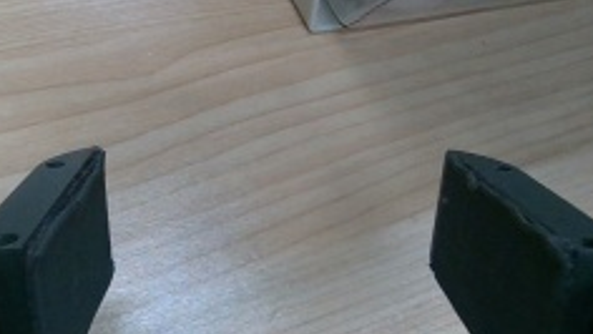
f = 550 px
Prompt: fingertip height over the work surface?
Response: 3.8 centimeters

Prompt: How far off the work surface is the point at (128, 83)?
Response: 0.0 centimeters

